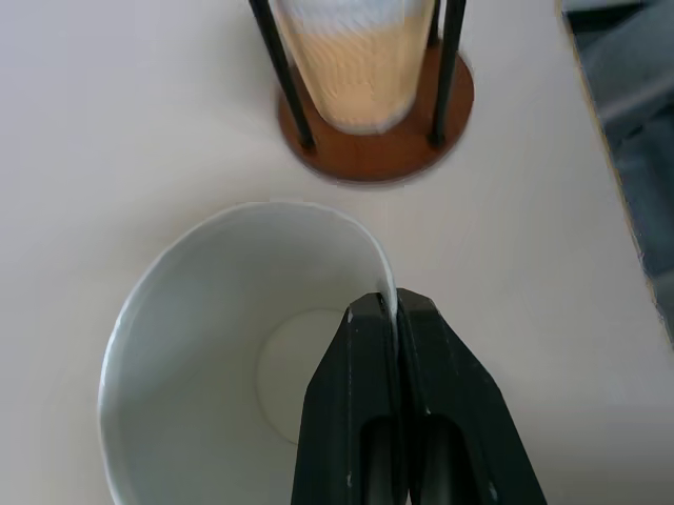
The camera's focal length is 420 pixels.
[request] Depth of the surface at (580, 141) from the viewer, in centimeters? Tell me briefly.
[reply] The surface at (580, 141) appears at a camera distance of 20.9 cm.
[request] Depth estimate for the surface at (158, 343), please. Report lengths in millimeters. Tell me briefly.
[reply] The z-distance from the camera to the surface at (158, 343) is 104 mm.
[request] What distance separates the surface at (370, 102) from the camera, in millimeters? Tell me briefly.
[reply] From the lens, the surface at (370, 102) is about 194 mm away.
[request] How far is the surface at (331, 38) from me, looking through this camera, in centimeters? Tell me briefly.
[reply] The z-distance from the camera to the surface at (331, 38) is 15.6 cm.
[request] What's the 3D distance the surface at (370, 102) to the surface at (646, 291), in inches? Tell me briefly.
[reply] Between the surface at (370, 102) and the surface at (646, 291), the distance is 6.1 in.
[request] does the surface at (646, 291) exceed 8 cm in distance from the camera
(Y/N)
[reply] Y
